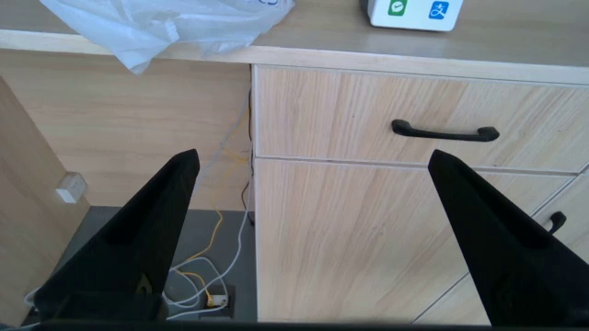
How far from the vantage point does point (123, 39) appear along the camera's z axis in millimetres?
233

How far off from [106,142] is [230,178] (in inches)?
16.60

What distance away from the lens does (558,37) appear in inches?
14.25

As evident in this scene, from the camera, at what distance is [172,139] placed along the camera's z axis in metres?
0.99

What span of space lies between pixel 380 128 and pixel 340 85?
0.257ft

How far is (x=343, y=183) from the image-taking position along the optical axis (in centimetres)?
42.7

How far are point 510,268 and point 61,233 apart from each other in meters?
1.35

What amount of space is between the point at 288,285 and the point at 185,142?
58.4cm

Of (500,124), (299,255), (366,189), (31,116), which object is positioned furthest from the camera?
(31,116)

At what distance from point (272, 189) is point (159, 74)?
1.931ft

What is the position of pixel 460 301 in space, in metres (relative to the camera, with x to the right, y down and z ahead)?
(0.423, 0.331, 0.790)

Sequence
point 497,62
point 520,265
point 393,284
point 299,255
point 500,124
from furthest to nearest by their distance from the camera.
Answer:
point 393,284, point 299,255, point 500,124, point 497,62, point 520,265

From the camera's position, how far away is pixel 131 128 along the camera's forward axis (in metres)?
0.95

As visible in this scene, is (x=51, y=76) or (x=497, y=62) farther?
(x=51, y=76)

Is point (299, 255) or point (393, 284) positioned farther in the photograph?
point (393, 284)

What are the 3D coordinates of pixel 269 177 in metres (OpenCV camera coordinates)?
(-0.036, 0.007, 0.411)

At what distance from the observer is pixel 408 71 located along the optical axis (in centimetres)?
29.9

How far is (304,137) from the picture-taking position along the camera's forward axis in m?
0.36

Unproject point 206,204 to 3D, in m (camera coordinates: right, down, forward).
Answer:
(-0.364, 0.131, 1.245)

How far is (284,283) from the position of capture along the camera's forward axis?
671mm

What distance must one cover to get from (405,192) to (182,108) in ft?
2.32

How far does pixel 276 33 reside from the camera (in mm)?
295
